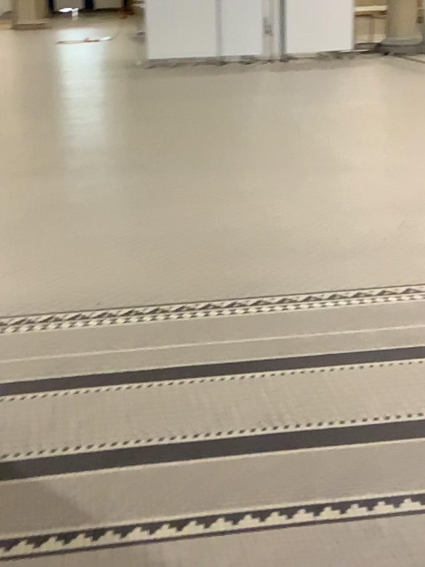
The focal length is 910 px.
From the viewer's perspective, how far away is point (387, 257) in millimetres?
4779

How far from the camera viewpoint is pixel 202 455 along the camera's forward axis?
3.04 meters

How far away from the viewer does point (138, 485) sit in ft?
9.44

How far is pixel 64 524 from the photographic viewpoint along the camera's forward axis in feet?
8.83

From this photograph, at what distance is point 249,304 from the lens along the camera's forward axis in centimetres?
434

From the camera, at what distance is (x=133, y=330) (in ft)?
13.4

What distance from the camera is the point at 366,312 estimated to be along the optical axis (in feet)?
13.9

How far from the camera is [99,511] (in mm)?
2749

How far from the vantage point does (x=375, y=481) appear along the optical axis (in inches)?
113

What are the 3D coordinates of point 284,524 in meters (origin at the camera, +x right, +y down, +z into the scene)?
(0.21, 0.68, 2.68)
